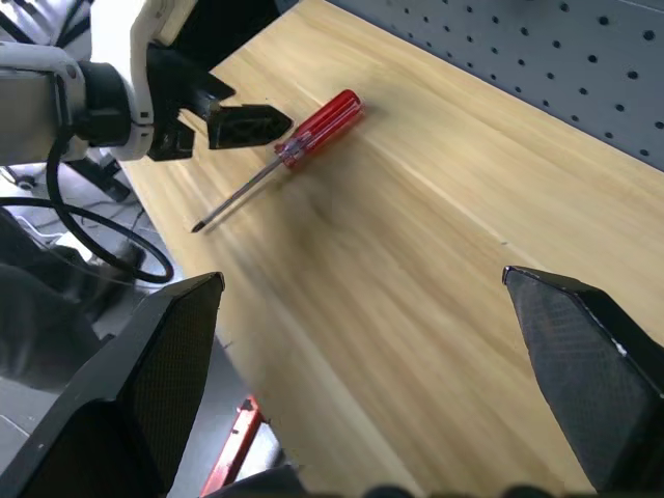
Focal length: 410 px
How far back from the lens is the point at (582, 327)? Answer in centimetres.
7.3 centimetres
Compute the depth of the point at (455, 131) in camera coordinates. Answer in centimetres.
31.3 centimetres
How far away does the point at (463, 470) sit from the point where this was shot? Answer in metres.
0.213 metres
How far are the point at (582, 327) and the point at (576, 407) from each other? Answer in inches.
0.6 inches
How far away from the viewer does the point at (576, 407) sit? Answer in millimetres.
75 millimetres
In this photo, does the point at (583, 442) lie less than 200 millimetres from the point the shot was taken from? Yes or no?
yes
